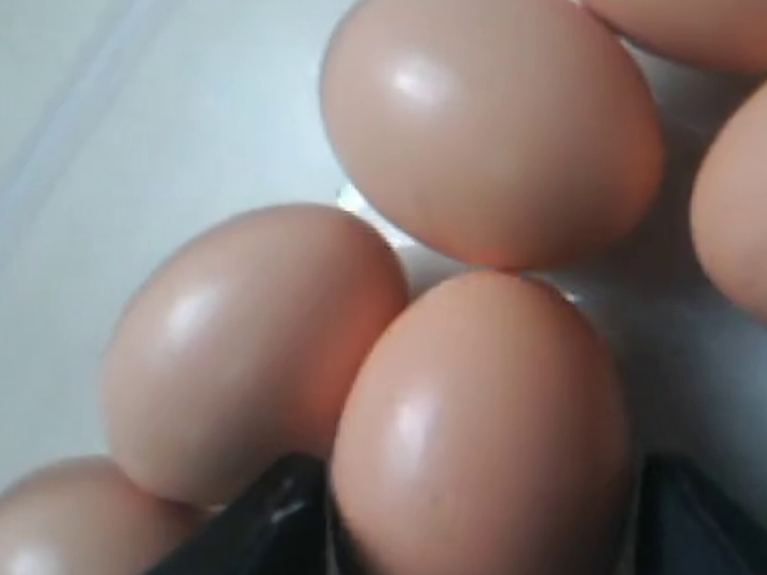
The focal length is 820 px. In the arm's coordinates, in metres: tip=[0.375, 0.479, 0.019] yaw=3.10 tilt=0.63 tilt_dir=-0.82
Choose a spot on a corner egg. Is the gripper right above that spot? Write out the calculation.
Corner egg: pixel (240, 346)
Spot straight below the gripper: (488, 513)
Error right in the image ≈ -0.031 m
Error up in the image ≈ 0.024 m
Image right, in the arm's axes = (cos(yaw), sin(yaw)) = (cos(3.10), sin(3.10)) = (-0.999, 0.042)
Image up, in the arm's axes = (-sin(yaw), cos(yaw)) = (-0.042, -0.999)
Move = error right × image right + error up × image up = -0.031 × (-0.999, 0.042) + 0.024 × (-0.042, -0.999) = (0.030, -0.025) m
Target = tip + move = (0.375, 0.479) + (0.030, -0.025) = (0.405, 0.454) m
Length of the move = √(0.030² + (-0.025)²) = 0.039 m
Lined up (within 0.02 m)? 0.039 ≥ 0.02, so no
